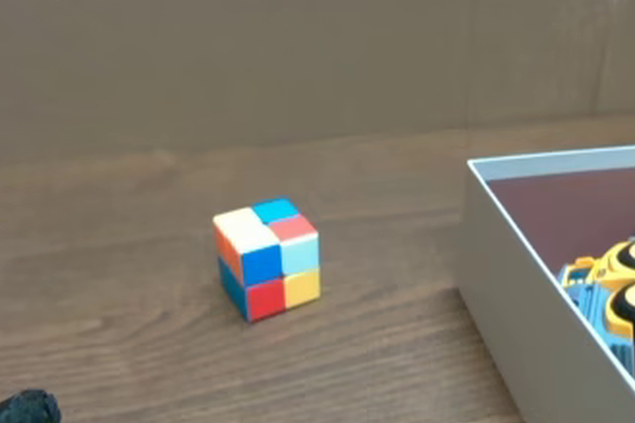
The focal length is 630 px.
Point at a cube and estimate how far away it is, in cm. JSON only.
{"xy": [265, 234], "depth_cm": 37.3}
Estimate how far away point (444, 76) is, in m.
0.617
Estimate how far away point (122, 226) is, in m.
0.476
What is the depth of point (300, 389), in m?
0.334
